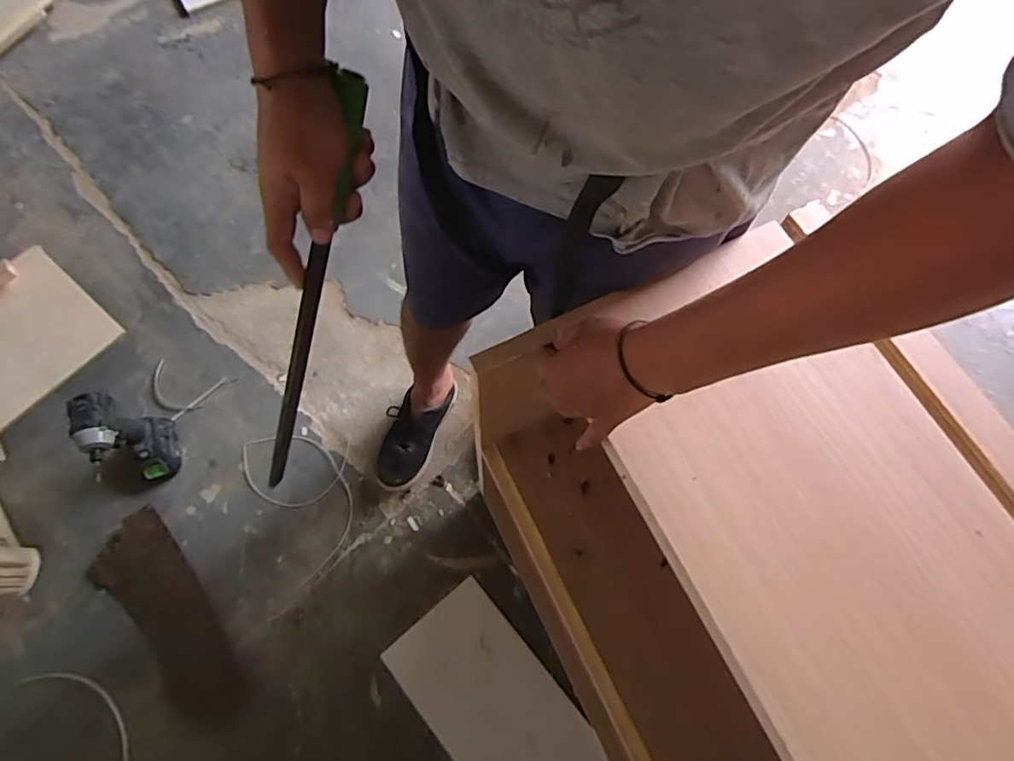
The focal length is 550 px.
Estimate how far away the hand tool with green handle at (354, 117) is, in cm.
44.7
